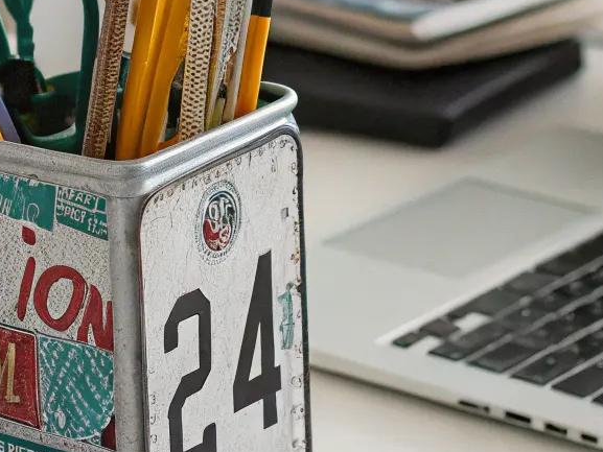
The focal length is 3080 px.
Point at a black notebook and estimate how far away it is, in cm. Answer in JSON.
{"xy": [413, 92], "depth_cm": 109.2}
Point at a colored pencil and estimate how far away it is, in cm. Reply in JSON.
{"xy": [113, 20], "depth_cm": 78.2}
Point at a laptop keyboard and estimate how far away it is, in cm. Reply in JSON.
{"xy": [572, 313], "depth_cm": 92.3}
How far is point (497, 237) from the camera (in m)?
0.99
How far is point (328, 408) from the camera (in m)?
0.88
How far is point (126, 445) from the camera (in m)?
0.77
